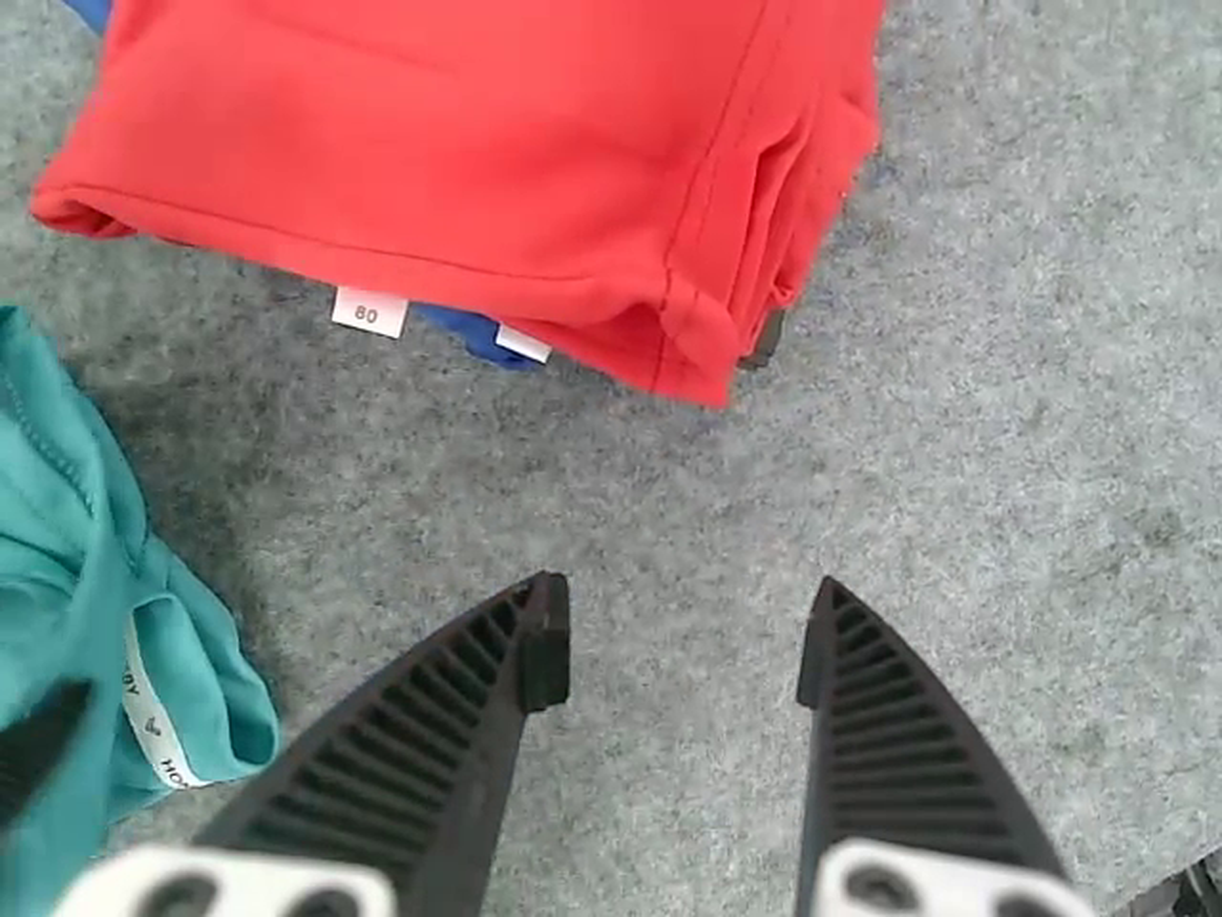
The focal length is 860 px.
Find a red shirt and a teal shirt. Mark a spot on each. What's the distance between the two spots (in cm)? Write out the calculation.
Red shirt: pixel (478, 134), depth ≈ 18.1 cm
Teal shirt: pixel (75, 631), depth ≈ 18.5 cm
Offset across the image ≈ 13.6 cm
Depth offset = 18.5 - 18.1 = 0.4 cm
Straight-line distance = √(offset across the image² + depth offset²) = √(13.6² + 0.4²) = 13.6 cm
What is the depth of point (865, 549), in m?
0.263
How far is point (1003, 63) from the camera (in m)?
0.260
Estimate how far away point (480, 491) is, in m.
0.250
